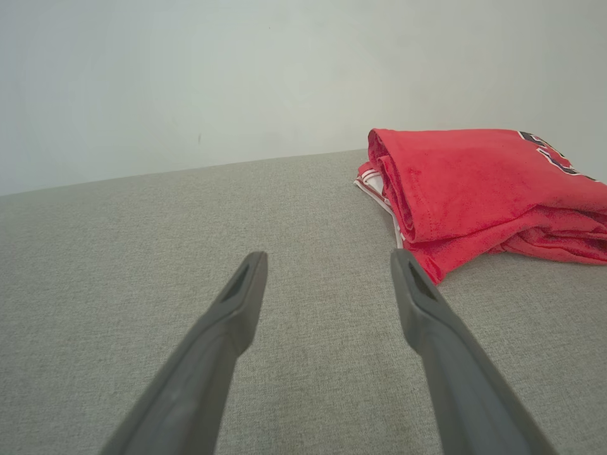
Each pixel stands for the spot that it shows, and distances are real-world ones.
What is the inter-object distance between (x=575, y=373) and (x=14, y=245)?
0.446 meters

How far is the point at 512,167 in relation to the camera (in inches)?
8.94

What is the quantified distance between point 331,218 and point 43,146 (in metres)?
0.591

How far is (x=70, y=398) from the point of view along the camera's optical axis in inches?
6.89

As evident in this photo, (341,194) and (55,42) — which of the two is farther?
(55,42)

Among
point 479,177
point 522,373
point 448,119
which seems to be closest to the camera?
point 522,373

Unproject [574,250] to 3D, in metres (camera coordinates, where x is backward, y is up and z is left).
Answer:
(-0.217, -0.017, -0.211)

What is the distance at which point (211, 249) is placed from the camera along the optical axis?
0.271 metres

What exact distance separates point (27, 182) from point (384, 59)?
0.698m

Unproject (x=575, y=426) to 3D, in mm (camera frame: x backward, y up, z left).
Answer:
(-135, -103, -141)

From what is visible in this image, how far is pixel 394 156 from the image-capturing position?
24.9 cm

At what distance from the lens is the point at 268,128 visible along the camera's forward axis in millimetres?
615

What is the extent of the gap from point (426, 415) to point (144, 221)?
29.1 cm

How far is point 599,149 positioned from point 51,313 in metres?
1.018

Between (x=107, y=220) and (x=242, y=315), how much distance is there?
29.7 centimetres

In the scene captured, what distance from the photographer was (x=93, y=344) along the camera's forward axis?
0.665 feet

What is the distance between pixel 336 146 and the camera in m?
0.636

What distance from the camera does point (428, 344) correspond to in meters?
0.075

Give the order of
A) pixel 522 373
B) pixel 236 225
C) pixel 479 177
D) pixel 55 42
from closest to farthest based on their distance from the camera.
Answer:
1. pixel 522 373
2. pixel 479 177
3. pixel 236 225
4. pixel 55 42

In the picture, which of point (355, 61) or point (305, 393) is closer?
point (305, 393)

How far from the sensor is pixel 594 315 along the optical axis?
0.181 metres

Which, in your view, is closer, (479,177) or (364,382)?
(364,382)

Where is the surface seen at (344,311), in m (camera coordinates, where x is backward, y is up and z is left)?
(-0.204, -0.057, -0.028)
